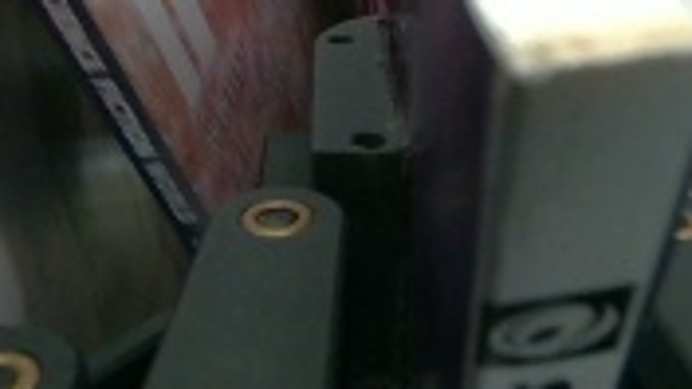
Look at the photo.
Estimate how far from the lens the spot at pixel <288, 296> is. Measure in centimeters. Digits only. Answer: 6.8
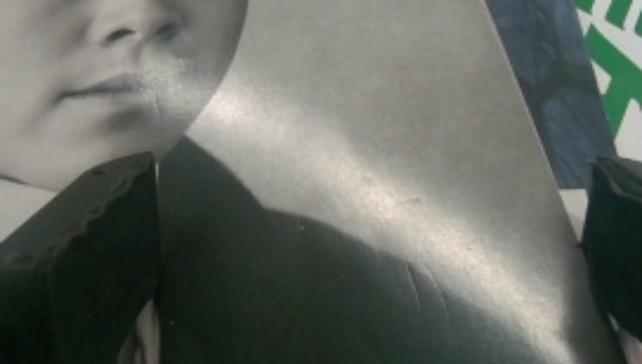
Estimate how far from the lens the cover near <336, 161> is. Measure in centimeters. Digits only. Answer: 9.7
